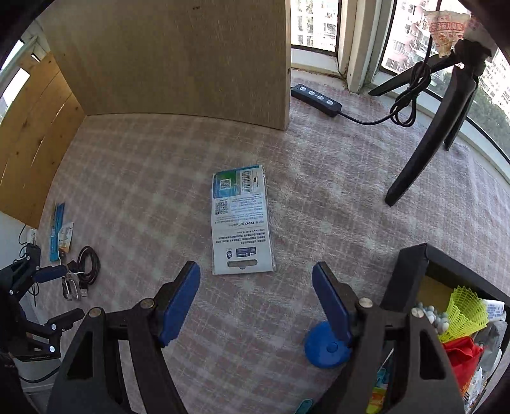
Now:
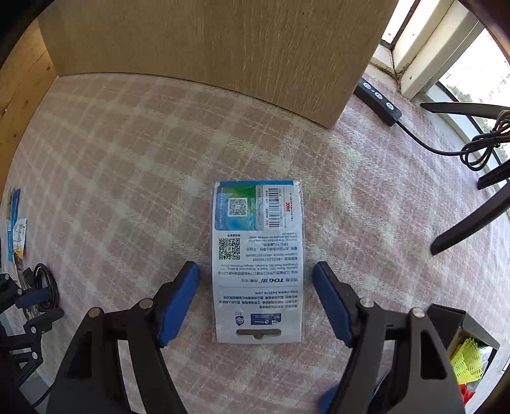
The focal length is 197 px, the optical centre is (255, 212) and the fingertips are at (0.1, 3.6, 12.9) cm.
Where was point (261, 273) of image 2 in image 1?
[240, 219]
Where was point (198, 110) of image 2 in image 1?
[200, 134]
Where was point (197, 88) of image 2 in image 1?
[198, 119]
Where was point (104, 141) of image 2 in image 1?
[140, 160]
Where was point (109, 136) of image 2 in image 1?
[143, 156]
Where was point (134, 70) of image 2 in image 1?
[152, 110]
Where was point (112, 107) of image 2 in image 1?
[143, 137]
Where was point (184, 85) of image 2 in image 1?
[190, 118]
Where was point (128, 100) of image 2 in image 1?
[153, 131]
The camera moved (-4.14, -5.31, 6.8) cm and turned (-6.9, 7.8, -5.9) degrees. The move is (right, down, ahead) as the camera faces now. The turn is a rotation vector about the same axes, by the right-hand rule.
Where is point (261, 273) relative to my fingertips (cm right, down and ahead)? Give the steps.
Match in image 1: (240, 219)
Lens distortion: small
With the camera's turn undone = (240, 219) rotated by (6.9, -7.8, 5.9) degrees = (213, 192)
Disparity in y = 192 - 273 = -81 px
Pixels from centre = 192 - 212 = -20 px
Depth = (focal length * move down - pixels from centre * move ahead) / disparity = (197 * (-5.31) - (-20) * 6.8) / (-81) = (-1046.07 - (-136)) / (-81) = -910.07 / (-81) = 11.2 cm
Right of the camera = (x - centre x) * depth / focal length = (261 - 255) * 11.2 / 197 = 0.3 cm
Down from the camera = (y - centre y) * depth / focal length = (273 - 212) * 11.2 / 197 = 3.5 cm
Offset = (right, down, depth) - fingertips = (0.3, 3.5, 11.2) - (0.1, 3.6, 12.9) = (0.2, -0.1, -1.7) cm
Would closing now pinch that exact spot? yes
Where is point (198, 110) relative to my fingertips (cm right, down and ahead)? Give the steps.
Match in image 1: (200, 134)
Lens distortion: significant, but it mostly cancels in the depth
With the camera's turn undone = (200, 134) rotated by (6.9, -7.8, 5.9) degrees = (176, 93)
Disparity in x = 176 - 198 = -22 px
Pixels from centre = 176 - 255 = -79 px
Depth = (focal length * move right - pixels from centre * move ahead) / disparity = (197 * (-4.14) - (-79) * 6.8) / (-22) = (-815.58 - (-537.2)) / (-22) = -278.38 / (-22) = 12.7 cm
Right of the camera ~ -4.2 cm
Down from the camera ~ -7.5 cm
Offset = (right, down, depth) - fingertips = (-4.2, -7.5, 12.7) - (0.1, 3.6, 12.9) = (-4.3, -11.1, -0.2) cm
Would closing now pinch that exact spot? no
